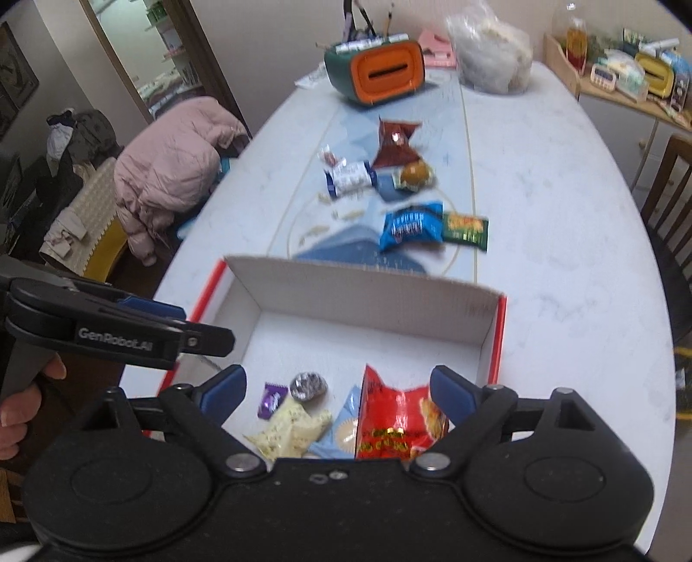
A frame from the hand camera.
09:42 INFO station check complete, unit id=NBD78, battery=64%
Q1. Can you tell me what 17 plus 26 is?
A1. It is 43.

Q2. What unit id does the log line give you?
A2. NBD78

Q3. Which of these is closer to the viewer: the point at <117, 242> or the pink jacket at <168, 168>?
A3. pink jacket at <168, 168>

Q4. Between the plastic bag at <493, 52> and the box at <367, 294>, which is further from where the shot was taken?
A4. plastic bag

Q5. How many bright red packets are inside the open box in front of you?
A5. One red packet.

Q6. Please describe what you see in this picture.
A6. A white table holds an open box with several wrapped items inside, more small packets lie beyond it, and black gripper parts are in the foreground.

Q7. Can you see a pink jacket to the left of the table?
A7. Yes, there is a pink jacket to the left of the table.

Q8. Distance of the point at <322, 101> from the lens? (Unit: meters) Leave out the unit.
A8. 0.713

